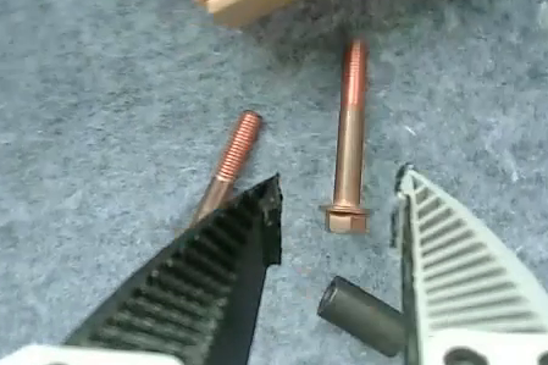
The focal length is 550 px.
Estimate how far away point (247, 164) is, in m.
0.228
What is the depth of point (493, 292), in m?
0.090
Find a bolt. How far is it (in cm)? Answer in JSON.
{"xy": [348, 130], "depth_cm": 21.5}
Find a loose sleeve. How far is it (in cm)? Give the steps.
Location: (363, 313)
Endpoints: (354, 336), (376, 298)
Size in pixels = sqrt((376 - 354)^2 + (336 - 298)^2) = 44 px
Actual size ≈ 1.7 cm
Distance = focal length * actual size / size in pixels = 550 * 1.7 / 44 = 21.2 cm
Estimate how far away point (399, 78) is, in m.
0.222
